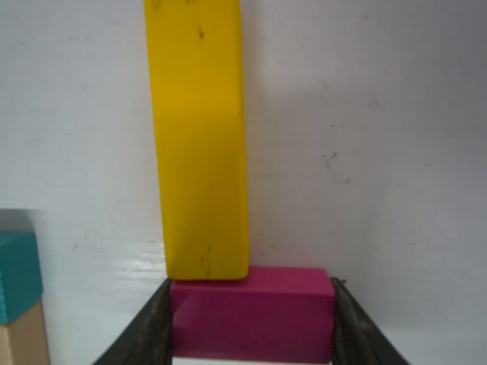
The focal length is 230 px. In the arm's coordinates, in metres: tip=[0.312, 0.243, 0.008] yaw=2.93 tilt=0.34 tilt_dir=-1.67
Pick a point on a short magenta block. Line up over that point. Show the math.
Short magenta block: pixel (252, 313)
Going straight down, the gripper lands at: (258, 292)
Gap right in the image ≈ -0.003 m
Gap up in the image ≈ 0.003 m
Image right, in the arm's axes = (cos(yaw), sin(yaw)) = (cos(2.93), sin(2.93)) = (-0.978, 0.210)
Image up, in the arm's axes = (-sin(yaw), cos(yaw)) = (-0.210, -0.978)
Move = gap right * image right + gap up * image up = -0.003 * (-0.978, 0.210) + 0.003 * (-0.210, -0.978) = (0.002, -0.004) m
Target = tip + move = (0.312, 0.243) + (0.002, -0.004) = (0.314, 0.239) m
Distance to move = sqrt(0.002^2 + (-0.004)^2) = 0.004 m
Lined up before moving (within 0.02 m)? 0.004 < 0.02, so yes
